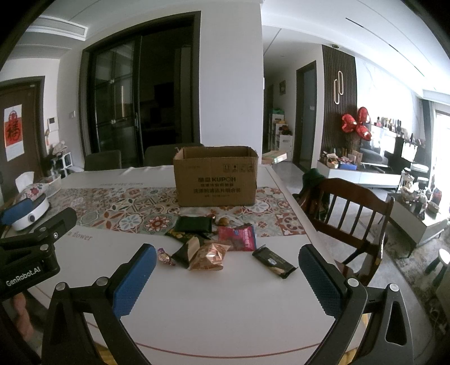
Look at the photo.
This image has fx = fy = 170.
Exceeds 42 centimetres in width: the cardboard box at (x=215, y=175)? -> No.
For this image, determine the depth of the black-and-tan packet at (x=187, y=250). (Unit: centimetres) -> 33.1 centimetres.
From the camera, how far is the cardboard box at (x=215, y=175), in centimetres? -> 47.0 centimetres.
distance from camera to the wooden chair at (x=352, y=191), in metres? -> 0.501 metres.
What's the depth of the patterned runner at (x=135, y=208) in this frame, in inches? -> 19.9 inches.
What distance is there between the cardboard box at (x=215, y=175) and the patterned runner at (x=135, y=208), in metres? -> 0.285 metres.
